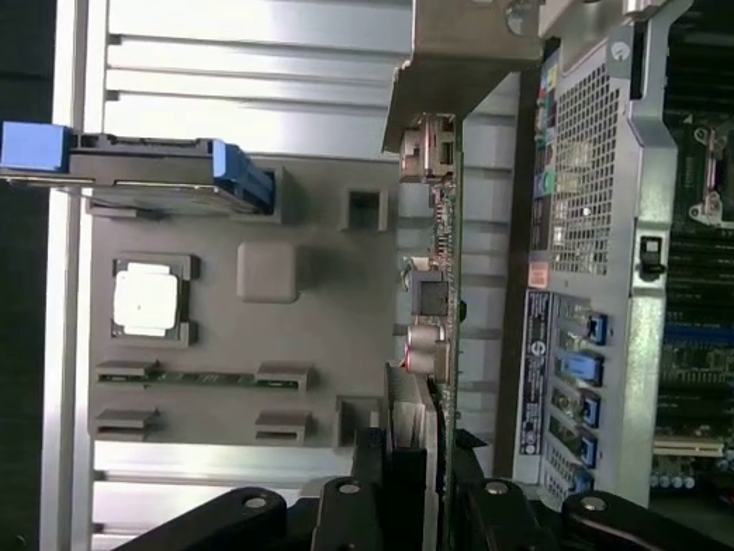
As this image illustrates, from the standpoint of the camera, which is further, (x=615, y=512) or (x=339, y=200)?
(x=339, y=200)

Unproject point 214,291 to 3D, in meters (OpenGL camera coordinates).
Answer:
(-0.110, -0.012, -0.403)

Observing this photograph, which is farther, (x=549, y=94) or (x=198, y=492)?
(x=198, y=492)

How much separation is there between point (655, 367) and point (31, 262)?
1272 millimetres

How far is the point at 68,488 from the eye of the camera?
0.41 metres

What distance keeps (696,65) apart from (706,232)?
119 millimetres

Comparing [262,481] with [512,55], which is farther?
[262,481]

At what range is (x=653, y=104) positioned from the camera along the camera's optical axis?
9.90 inches

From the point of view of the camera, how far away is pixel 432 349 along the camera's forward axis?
0.463 feet

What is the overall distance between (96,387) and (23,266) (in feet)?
3.23

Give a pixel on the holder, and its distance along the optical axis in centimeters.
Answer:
(319, 314), 40.5 centimeters

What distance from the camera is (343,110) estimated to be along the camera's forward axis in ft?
1.32

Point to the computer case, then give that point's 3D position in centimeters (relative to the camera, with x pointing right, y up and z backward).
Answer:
(578,144), at (12.1, 7.5, -31.0)

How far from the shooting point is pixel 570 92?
12.98 inches

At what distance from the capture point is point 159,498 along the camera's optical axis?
16.31 inches

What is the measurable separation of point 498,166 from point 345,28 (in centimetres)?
15.0

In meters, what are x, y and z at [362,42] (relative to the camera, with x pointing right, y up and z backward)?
(-0.003, 0.169, -0.402)

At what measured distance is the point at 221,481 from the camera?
1.355 feet

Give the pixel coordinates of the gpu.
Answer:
[440,286]

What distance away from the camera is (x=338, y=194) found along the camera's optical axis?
40.3 cm
